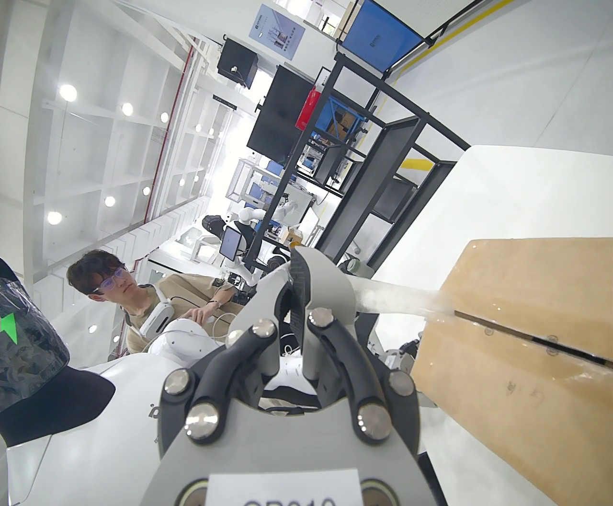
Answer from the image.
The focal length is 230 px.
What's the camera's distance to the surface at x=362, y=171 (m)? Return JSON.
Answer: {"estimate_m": 1.09}
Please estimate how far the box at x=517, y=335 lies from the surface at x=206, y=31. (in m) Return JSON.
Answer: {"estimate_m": 4.48}
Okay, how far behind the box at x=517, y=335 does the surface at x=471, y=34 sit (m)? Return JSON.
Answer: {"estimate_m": 1.63}
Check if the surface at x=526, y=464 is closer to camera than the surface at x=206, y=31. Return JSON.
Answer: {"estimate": true}
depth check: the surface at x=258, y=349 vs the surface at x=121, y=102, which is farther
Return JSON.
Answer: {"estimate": "surface at x=121, y=102"}
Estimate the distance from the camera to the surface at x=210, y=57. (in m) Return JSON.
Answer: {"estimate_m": 3.99}
